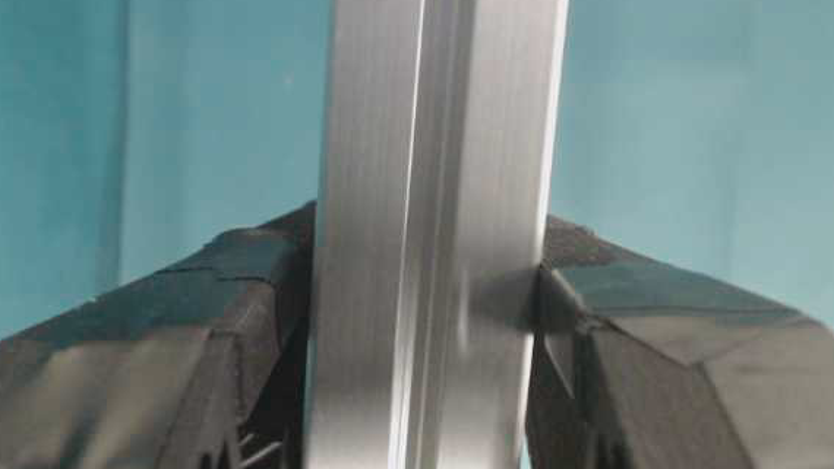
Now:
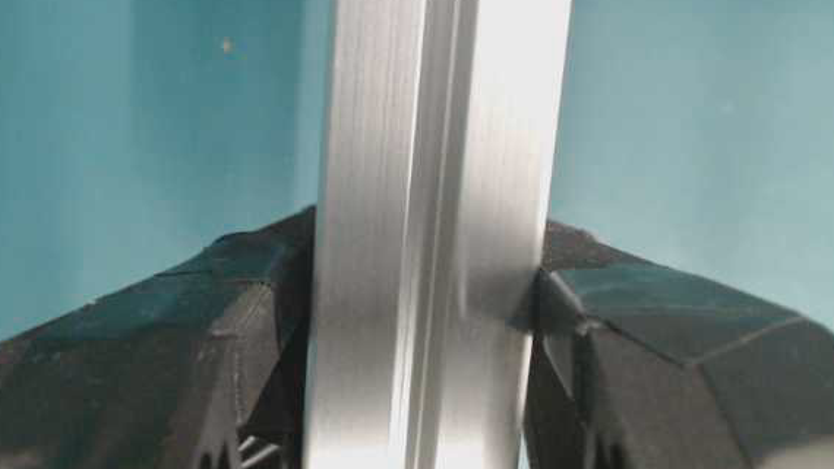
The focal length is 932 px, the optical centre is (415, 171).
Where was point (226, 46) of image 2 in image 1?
[291, 85]
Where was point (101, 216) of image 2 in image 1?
[215, 188]
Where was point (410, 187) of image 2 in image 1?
moved
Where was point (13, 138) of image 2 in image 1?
[166, 139]
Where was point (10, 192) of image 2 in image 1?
[163, 171]
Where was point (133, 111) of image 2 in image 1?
[236, 124]
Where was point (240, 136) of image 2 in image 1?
[299, 139]
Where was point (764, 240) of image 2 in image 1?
[614, 199]
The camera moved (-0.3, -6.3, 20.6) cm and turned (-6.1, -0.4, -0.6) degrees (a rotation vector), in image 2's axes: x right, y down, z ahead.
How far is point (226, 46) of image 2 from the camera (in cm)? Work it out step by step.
Match in image 1: (291, 85)
Lens distortion: small
Without the rotation = (291, 85) rotated by (6.1, 0.4, 0.6) degrees = (297, -18)
Shift in x = 297 - 226 = 71 px
Pixels from centre = 297 - 415 = -118 px
Depth = (focal length * move right - pixels from centre * move ahead) / shift = (932 * (-0.3) - (-118) * 20.6) / 71 = (-279.6 - (-2430.8)) / 71 = 2151.2 / 71 = 30.3 cm
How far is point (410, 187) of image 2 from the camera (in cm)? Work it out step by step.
Match in image 1: it moved, so can't triangulate
Depth by eye ≈ 12.1 cm
